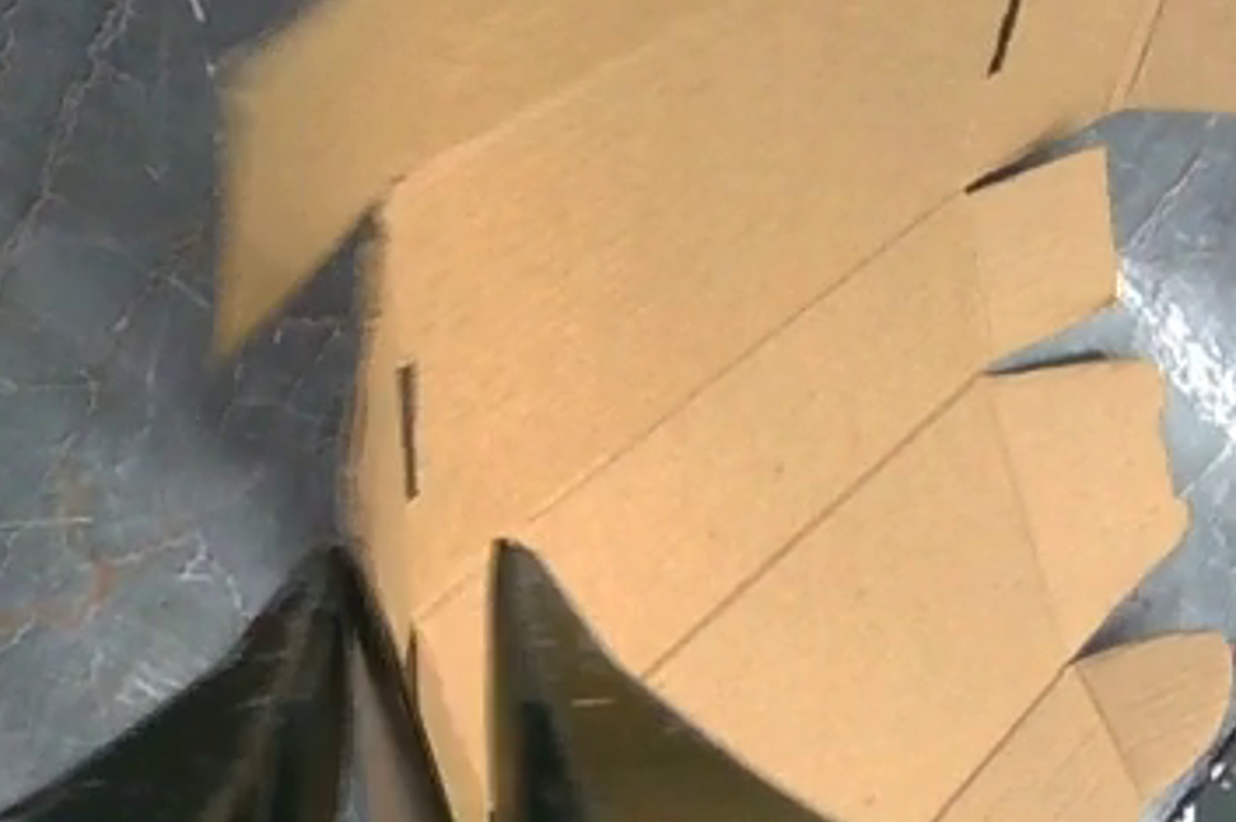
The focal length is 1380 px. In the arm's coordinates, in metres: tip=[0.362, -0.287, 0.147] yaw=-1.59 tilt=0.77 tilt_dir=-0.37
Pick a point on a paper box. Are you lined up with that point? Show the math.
Paper box: at (670, 110)
Going straight down, the gripper lands at: (203, 397)
Gap right in the image ~ 0.090 m
Gap up in the image ~ 0.056 m
Image right, in the arm's axes = (cos(yaw), sin(yaw)) = (cos(-1.59), sin(-1.59)) = (-0.019, -1.000)
Image up, in the arm's axes = (-sin(yaw), cos(yaw)) = (1.000, -0.019)
Move = gap right * image right + gap up * image up = 0.090 * (-0.019, -1.000) + 0.056 * (1.000, -0.019) = (0.054, -0.091) m
Target = tip + move = (0.362, -0.287) + (0.054, -0.091) = (0.416, -0.378) m
Distance to move = sqrt(0.054**2 + (-0.091)**2) = 0.106 m
Lined up (within 0.02 m)? 0.106 >= 0.02, so no
